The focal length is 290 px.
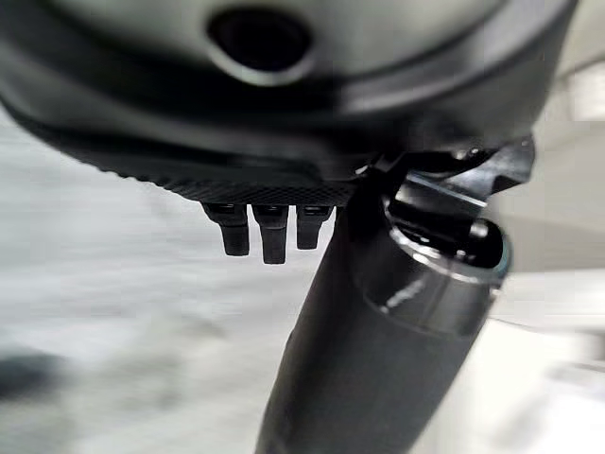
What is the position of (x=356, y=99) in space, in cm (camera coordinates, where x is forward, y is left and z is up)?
(5.3, -0.8, 2.5)

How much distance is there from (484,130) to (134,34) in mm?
67

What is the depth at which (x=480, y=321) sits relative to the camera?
0.075 metres

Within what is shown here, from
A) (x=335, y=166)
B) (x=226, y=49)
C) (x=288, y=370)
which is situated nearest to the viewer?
(x=226, y=49)

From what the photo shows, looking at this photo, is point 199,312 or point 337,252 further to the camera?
point 199,312

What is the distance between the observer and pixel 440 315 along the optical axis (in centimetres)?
7.1

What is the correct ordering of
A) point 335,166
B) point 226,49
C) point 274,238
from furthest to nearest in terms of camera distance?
point 274,238 > point 335,166 > point 226,49

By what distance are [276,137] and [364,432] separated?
92 millimetres

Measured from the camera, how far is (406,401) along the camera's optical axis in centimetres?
8.4

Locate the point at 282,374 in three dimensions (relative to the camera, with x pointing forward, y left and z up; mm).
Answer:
(113, 13, -54)

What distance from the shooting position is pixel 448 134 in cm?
6.1

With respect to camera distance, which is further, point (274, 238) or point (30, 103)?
point (274, 238)

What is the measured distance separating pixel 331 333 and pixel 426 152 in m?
0.057

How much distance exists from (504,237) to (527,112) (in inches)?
1.17

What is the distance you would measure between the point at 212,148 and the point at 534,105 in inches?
2.73

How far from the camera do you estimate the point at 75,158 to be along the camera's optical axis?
62mm

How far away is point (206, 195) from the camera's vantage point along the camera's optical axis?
3.36 inches

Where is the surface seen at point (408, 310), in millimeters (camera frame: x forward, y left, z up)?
(72, -23, -18)

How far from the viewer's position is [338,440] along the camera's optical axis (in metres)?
0.095

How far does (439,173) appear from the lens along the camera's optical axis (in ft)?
0.233

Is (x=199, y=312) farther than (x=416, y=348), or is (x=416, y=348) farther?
(x=199, y=312)

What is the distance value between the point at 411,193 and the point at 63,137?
7.5 cm

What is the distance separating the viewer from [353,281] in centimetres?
8.0
